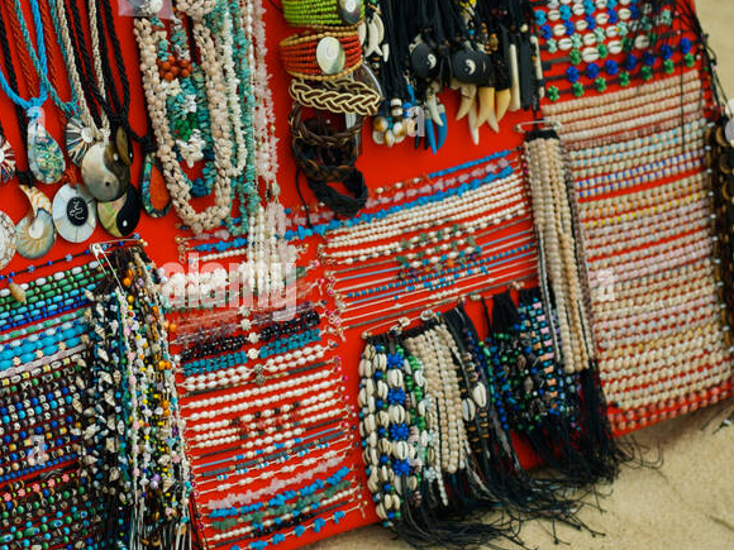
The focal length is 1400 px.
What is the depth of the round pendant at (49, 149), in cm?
224.4
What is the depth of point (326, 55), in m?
2.37
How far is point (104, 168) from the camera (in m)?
2.29
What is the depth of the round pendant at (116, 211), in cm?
234.8
